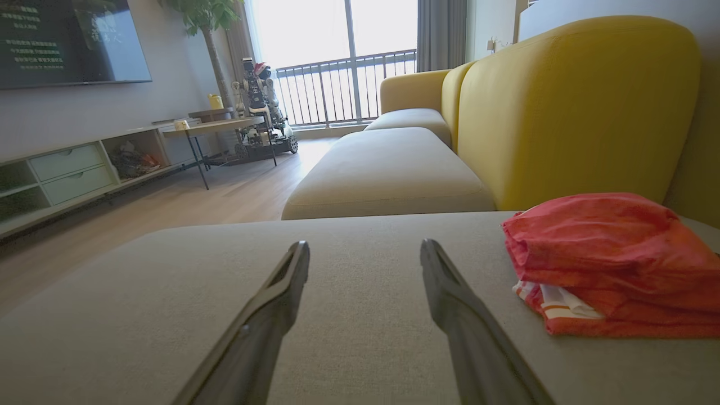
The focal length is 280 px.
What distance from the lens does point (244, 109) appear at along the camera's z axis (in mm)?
2967

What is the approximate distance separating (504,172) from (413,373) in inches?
23.53

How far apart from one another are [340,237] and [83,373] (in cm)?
32.8

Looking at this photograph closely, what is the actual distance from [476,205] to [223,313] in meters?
0.62

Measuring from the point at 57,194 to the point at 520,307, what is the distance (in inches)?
98.45

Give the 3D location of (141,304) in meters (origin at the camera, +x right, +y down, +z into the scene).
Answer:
(-0.275, 0.099, 0.341)

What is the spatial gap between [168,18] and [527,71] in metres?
3.72

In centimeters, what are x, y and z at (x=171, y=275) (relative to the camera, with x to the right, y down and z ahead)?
(-27.1, 7.2, 39.2)

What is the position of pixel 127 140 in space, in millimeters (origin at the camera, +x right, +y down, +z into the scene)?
(-2034, -743, 2357)

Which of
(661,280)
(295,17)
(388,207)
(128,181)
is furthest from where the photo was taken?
(295,17)

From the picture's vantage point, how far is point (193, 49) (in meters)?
3.12

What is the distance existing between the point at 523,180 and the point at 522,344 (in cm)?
49.8

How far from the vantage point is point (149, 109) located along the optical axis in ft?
8.53

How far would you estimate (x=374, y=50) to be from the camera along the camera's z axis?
368.0 centimetres

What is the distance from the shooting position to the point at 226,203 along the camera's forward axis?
1886 mm

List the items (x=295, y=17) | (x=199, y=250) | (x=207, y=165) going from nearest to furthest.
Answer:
(x=199, y=250) → (x=207, y=165) → (x=295, y=17)

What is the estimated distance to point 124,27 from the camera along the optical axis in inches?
89.39

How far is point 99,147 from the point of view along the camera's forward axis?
1.89 metres

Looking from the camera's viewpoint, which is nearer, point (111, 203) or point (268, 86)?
point (111, 203)

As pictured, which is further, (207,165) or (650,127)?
(207,165)

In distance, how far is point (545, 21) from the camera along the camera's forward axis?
114.1cm

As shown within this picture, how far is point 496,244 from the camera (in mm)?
367

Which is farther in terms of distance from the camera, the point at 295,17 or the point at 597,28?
the point at 295,17
